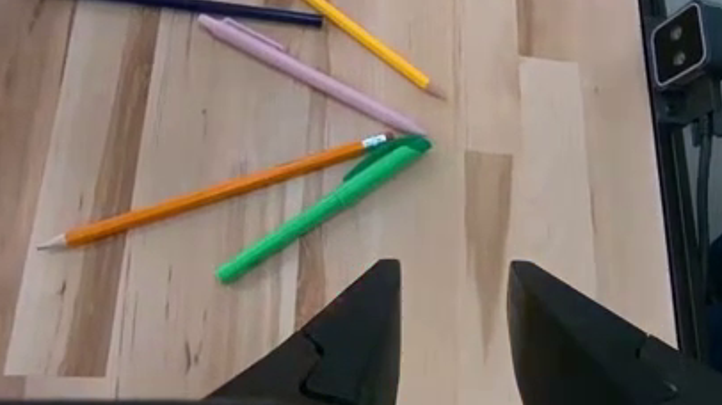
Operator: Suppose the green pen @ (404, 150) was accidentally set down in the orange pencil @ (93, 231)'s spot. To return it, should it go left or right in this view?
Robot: right
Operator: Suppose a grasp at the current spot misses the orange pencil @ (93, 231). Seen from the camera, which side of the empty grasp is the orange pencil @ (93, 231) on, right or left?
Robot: left
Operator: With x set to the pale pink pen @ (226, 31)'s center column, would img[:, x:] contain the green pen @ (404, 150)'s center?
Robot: yes
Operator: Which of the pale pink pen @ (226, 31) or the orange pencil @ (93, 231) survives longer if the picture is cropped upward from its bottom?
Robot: the pale pink pen
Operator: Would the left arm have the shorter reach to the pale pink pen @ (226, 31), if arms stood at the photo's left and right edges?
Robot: yes
